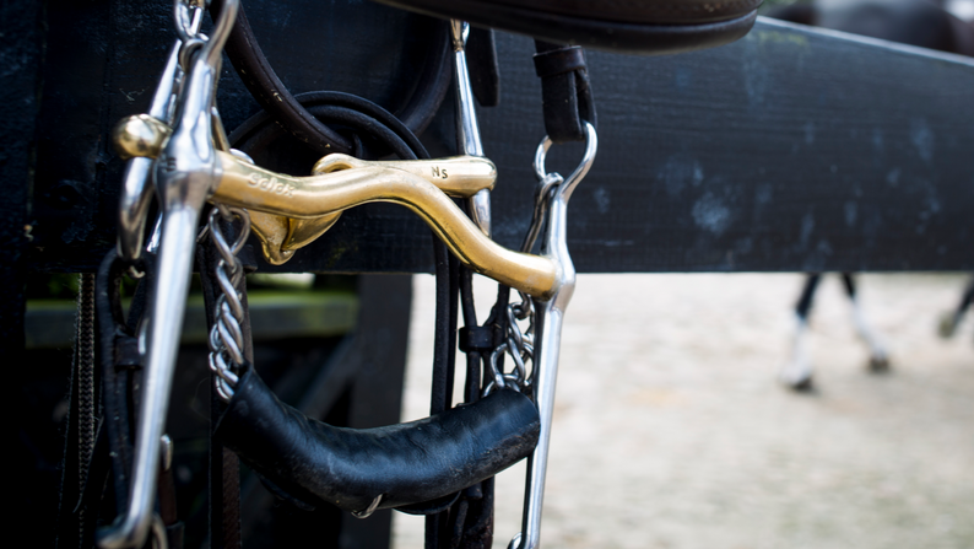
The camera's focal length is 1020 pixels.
Find how much deeper the black fabric strap seen at (x=563, y=91) is than the black rubber-covered loop seen at (x=379, y=447) in this image. I need it in centimetres. No need to be exact.
8 centimeters
Compared with pixel (x=443, y=54), is pixel (x=681, y=246) closer to the camera?
no
Not the pixel distance, the real one: how far is pixel (x=681, y=246) from the black fabric strap seen at (x=563, y=91) in centimetres? No need to be exact.
18 centimeters
depth from camera for the metal ring seen at (x=575, y=170)
I need it in centimetres. No need to be exact.
41 centimeters
For pixel (x=512, y=351) and pixel (x=640, y=20), which is farther from the camera?
pixel (x=512, y=351)
How far is it from pixel (x=512, y=351) over to the black rubber-covered loop seen at (x=379, y=447) in centimetres? No need to be exact.
7 centimeters
How much is the distance from the metal ring seen at (x=575, y=170) to pixel (x=640, y=20) in centimetres? No need to be exact.
10 centimeters
